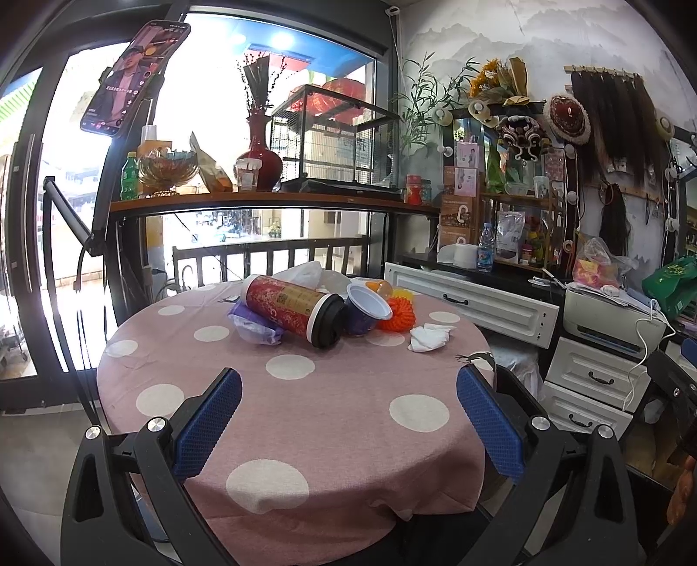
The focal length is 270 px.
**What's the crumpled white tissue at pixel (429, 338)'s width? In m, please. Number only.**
0.066

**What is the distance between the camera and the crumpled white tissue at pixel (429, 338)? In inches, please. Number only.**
16.9

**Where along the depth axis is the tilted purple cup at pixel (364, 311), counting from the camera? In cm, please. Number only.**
42.8

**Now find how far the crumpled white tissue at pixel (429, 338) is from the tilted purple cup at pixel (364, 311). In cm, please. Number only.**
11.8

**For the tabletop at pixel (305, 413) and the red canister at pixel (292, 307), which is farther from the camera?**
red canister

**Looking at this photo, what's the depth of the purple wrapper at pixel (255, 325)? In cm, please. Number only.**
39.1

